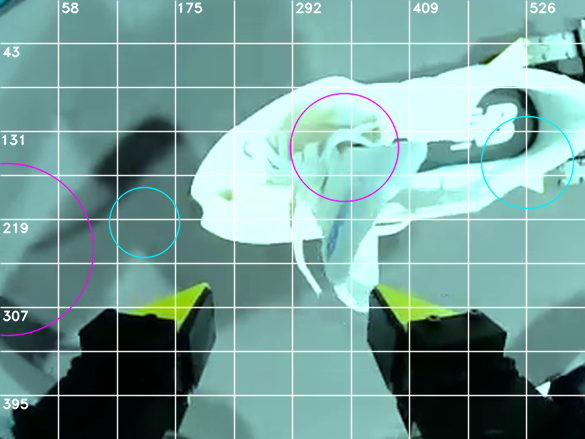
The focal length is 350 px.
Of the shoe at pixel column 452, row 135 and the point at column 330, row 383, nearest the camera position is the shoe at pixel column 452, row 135.
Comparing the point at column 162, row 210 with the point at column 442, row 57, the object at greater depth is the point at column 162, row 210.
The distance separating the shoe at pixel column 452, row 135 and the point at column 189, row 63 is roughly 8.5 in.
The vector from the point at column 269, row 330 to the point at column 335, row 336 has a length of 2.5 in.
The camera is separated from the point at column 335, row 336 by 13.0 in.
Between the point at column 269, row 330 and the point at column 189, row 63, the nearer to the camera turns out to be the point at column 189, row 63.
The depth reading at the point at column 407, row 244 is 11.8 in.
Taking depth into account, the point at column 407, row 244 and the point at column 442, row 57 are 6.5 in apart.
